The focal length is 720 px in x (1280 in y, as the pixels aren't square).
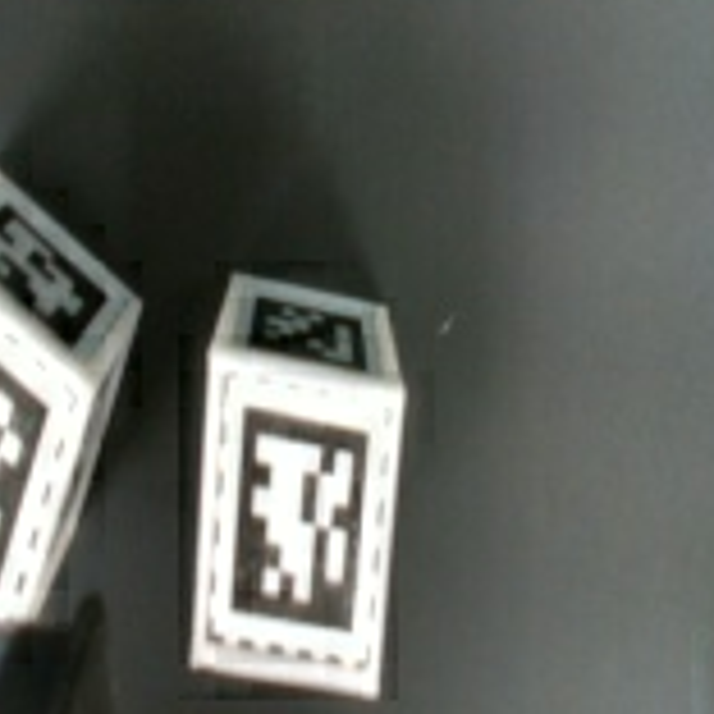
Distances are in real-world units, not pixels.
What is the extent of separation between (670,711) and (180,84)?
0.427ft

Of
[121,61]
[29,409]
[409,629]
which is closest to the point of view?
[29,409]

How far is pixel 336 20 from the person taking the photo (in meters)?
0.136

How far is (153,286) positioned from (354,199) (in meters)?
0.040

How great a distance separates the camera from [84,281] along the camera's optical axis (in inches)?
5.26

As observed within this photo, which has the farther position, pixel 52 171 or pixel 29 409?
pixel 52 171

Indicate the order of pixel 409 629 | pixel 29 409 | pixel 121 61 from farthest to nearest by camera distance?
pixel 409 629
pixel 121 61
pixel 29 409

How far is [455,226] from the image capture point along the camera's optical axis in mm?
144

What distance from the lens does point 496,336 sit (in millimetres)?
148

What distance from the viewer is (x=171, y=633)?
0.153 metres

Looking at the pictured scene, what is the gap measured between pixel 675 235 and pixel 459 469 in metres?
0.052

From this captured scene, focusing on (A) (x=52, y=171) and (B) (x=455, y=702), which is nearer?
(A) (x=52, y=171)

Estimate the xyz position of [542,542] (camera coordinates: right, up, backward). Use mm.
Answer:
(40, -22, -156)

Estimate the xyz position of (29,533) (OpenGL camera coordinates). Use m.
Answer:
(-0.052, -0.016, -0.117)

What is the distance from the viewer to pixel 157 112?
0.137 m

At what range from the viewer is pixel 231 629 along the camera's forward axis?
121mm

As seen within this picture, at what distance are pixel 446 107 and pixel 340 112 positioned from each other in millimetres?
21

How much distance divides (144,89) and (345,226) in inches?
1.61

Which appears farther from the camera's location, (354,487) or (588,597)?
(588,597)

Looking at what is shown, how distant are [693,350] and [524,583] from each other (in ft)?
0.148

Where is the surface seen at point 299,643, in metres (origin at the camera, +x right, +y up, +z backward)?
(-0.009, -0.027, -0.122)

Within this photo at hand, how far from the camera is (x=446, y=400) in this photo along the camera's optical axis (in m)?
0.149

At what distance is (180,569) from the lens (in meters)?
0.151
